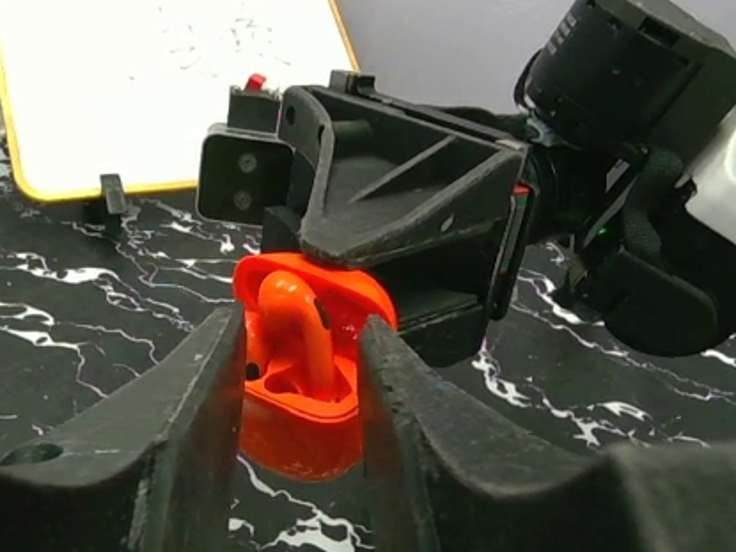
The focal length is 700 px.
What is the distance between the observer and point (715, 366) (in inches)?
19.80

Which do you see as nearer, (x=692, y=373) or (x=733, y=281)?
(x=733, y=281)

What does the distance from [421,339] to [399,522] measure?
128 mm

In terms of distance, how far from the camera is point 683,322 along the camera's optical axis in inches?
11.67

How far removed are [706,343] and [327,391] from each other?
0.20 meters

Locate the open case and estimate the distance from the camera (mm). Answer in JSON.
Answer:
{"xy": [307, 435], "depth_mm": 159}

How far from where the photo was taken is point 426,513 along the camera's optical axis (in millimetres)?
66

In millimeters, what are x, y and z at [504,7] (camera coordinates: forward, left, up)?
(611, -119, 235)

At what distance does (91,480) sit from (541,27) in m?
0.62

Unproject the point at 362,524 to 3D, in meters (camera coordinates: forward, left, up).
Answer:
(0.335, 0.003, -0.117)

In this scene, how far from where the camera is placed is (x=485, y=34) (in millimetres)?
626

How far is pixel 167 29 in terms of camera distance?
534mm

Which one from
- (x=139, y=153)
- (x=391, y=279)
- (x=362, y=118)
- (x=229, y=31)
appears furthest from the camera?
(x=229, y=31)

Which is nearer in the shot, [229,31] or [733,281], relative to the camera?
[733,281]

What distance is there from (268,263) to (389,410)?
81 mm

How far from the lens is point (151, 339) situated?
0.40m

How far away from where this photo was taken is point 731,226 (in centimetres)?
28.2

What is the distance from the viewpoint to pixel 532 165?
0.938 feet
